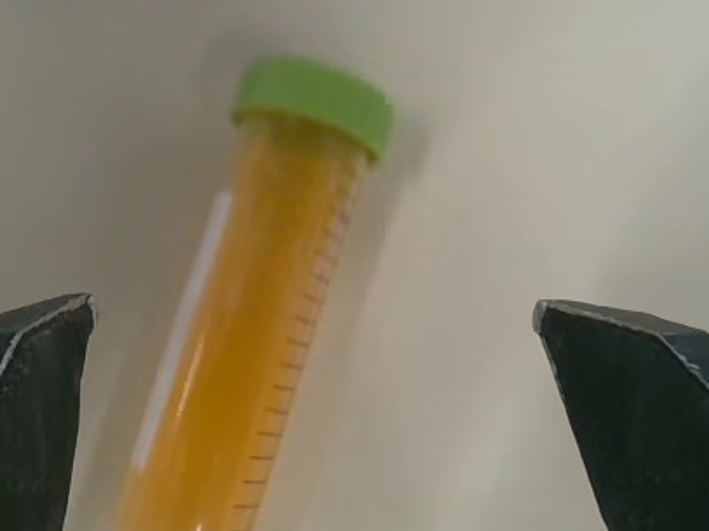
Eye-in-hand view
**Please report the distance between the lens and the tube seen at (248, 350). Give it in cm. Round it. Number only.**
14

**Tell me the distance between the point at (676, 401) and the tube seen at (248, 350). Give it in cm. Round it. Number only.**
8

**Would you say the point at (356, 274) or the point at (60, 303) is farther from the camera?**
point at (356, 274)

**Depth to the point at (387, 282), please. Give it in cm. Round it. Number only.**
16

**How much farther from the camera is the point at (310, 390) than the point at (636, 443) in cm? Round it. Number only.**
8

**Give me the direct distance from the point at (356, 274) to the point at (60, 303). Give it in cm. Round it. Number only.**
8

